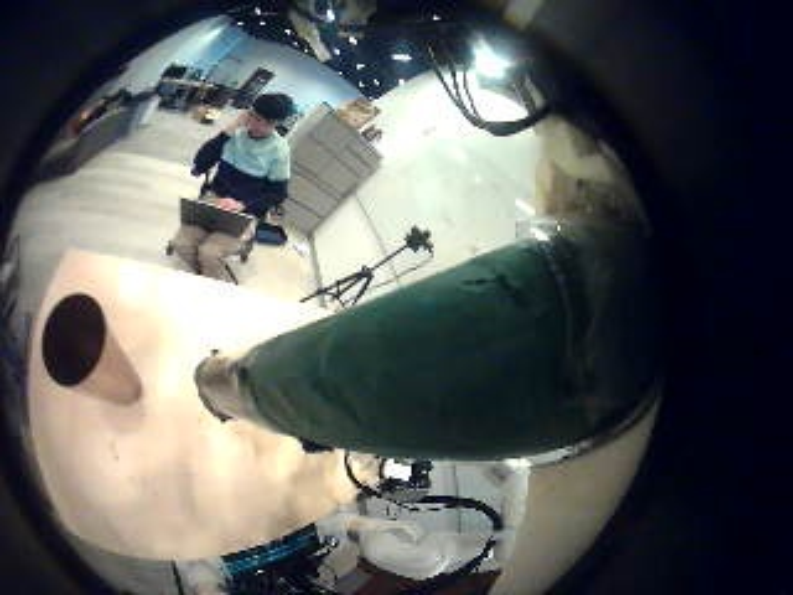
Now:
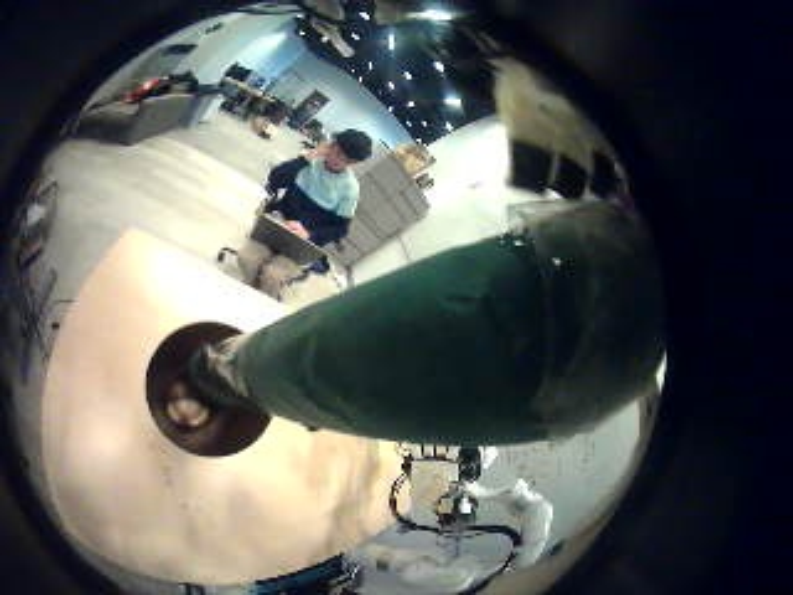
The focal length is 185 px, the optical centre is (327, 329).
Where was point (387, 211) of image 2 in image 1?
[338, 170]
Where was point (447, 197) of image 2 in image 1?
[401, 146]
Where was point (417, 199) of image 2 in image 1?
[367, 152]
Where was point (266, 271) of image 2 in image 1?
[202, 252]
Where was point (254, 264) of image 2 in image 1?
[188, 248]
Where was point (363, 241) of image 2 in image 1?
[319, 205]
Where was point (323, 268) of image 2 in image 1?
[281, 240]
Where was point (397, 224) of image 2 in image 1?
[351, 181]
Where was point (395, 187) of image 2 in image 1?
[341, 144]
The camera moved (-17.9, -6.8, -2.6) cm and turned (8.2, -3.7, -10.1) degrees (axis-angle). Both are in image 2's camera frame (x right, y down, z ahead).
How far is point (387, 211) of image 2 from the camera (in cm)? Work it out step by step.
Same point in image 1: (338, 170)
Lens distortion: too large to triangulate
Depth ≈ 179.2 cm
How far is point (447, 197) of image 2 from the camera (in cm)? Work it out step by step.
Same point in image 1: (401, 146)
Lens distortion: too large to triangulate
Depth ≈ 158.0 cm
